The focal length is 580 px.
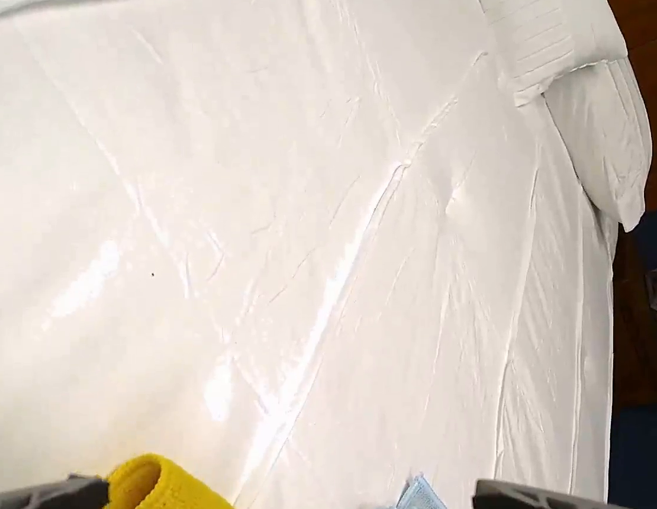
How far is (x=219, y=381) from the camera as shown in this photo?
0.24 m

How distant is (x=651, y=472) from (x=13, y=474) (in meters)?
1.95

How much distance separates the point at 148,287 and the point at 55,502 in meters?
0.14

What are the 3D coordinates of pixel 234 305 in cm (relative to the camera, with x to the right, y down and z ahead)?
(-4.3, 2.2, 26.6)

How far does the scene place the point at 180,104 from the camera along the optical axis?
28.6cm

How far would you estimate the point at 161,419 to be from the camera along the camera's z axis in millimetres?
204

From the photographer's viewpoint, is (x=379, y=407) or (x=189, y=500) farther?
(x=379, y=407)

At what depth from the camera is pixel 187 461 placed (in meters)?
0.21

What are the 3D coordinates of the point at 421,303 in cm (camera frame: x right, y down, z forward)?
(7.8, 3.8, 47.9)

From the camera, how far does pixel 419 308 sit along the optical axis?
1.561 feet

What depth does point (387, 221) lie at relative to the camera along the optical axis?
476 mm

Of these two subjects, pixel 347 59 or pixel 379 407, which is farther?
pixel 347 59

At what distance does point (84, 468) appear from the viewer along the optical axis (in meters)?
0.17

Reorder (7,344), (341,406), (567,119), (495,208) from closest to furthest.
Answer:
(7,344), (341,406), (495,208), (567,119)

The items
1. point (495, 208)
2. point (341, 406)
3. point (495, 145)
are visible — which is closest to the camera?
point (341, 406)

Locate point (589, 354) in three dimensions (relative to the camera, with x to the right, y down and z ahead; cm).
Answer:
(44.5, 16.3, 95.9)

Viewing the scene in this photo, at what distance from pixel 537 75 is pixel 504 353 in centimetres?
66.1

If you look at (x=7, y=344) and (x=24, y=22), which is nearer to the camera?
(x=7, y=344)

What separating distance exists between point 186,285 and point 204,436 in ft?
0.21

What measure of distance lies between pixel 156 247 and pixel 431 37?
0.60m

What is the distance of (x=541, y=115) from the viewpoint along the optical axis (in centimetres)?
117.9

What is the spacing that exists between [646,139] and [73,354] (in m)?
1.40

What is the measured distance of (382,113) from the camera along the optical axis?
539 millimetres
